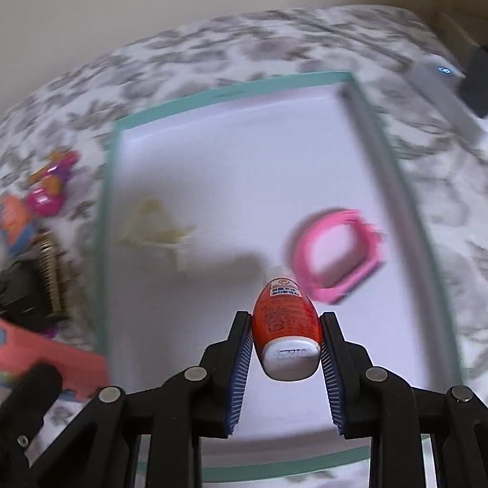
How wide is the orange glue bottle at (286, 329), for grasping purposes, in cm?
2.7

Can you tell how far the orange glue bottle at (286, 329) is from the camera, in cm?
10.0

